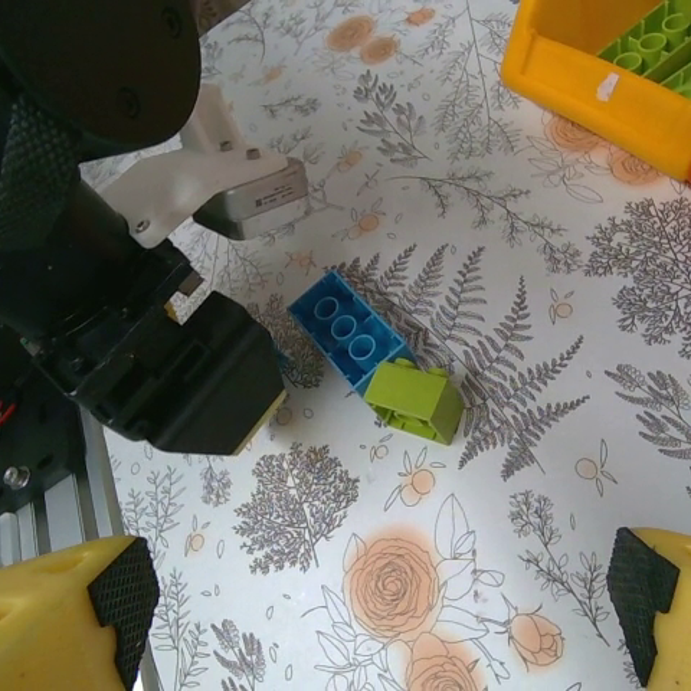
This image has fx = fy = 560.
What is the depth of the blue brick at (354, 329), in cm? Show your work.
True size ≈ 3.1 cm
Edge pixels: (325, 356), (375, 312)
Apparent size = sqrt((375 - 325)^2 + (356 - 312)^2) = 67 px
Distance = focal length * true size / apparent size = 560 * 3.1 / 67 = 25.9 cm
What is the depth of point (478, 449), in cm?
24.0
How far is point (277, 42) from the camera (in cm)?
45.7
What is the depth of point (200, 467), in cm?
28.7
